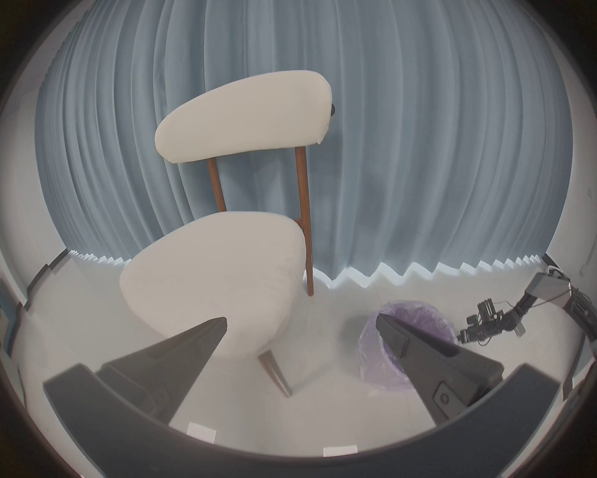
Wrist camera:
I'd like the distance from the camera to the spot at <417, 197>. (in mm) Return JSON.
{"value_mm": 558}
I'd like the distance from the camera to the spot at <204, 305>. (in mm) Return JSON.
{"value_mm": 197}
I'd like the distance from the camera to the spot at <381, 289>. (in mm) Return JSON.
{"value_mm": 717}
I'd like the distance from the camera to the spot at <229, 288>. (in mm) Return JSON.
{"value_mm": 222}
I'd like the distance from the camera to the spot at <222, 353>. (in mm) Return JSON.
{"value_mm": 159}
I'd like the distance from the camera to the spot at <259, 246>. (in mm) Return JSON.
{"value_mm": 306}
